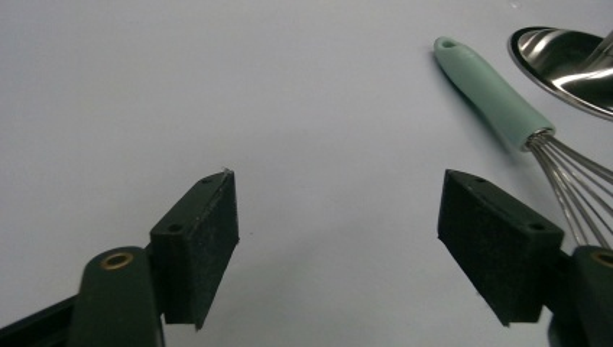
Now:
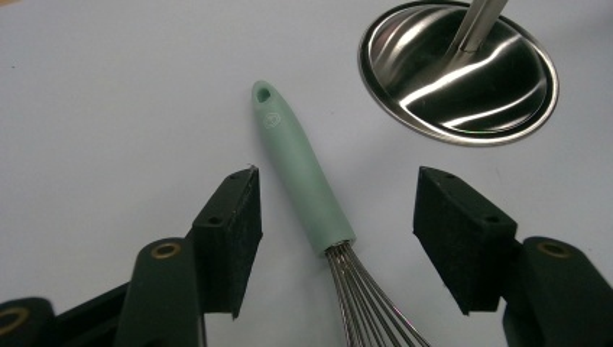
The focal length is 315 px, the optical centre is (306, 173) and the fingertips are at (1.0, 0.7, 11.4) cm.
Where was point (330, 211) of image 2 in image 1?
[528, 111]
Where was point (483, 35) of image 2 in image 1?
out of view
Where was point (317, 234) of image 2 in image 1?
[516, 127]
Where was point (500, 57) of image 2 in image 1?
out of view
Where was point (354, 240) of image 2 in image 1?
[553, 129]
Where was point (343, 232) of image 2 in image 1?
[543, 123]
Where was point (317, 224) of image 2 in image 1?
[516, 119]
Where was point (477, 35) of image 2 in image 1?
out of view
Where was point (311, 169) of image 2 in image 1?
[503, 85]
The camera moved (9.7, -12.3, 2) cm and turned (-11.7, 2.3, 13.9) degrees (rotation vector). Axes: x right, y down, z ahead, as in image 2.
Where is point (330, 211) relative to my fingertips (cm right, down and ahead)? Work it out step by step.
In image 1: (528, 111)
Lens distortion: small
Without the rotation = (528, 111) rotated by (11.7, -2.3, -13.9) degrees = (496, -11)
Disparity in y = -11 - 211 = -222 px
Pixels from centre = -11 - 173 = -184 px
Depth = (focal length * move down - pixels from centre * move ahead) / disparity = (315 * (-12.3) - (-184) * 2) / (-222) = (-3874.5 - (-368)) / (-222) = -3506.5 / (-222) = 15.8 cm
Right of the camera = (x - centre x) * depth / focal length = (330 - 306) * 15.8 / 315 = 1.2 cm
Down from the camera = (y - centre y) * depth / focal length = (211 - 173) * 15.8 / 315 = 1.9 cm
Offset = (right, down, depth) - fingertips = (1.2, 1.9, 15.8) - (1.0, 0.7, 11.4) = (0.2, 1.2, 4.4) cm
Between the fingers? no
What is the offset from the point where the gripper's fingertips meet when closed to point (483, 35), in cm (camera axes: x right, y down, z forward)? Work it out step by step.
In image 1: out of view, so can't triangulate
Depth by eye ~ 21.4 cm
Right of the camera = (x - centre x) * depth / focal length = (483 - 306) * 21.4 / 315 = 12.0 cm
Down from the camera = (y - centre y) * depth / focal length = (35 - 173) * 21.4 / 315 = -9.4 cm
Offset = (right, down, depth) - fingertips = (12.0, -9.4, 21.4) - (1.0, 0.7, 11.4) = (11.0, -10.1, 10.0) cm
Between the fingers? no
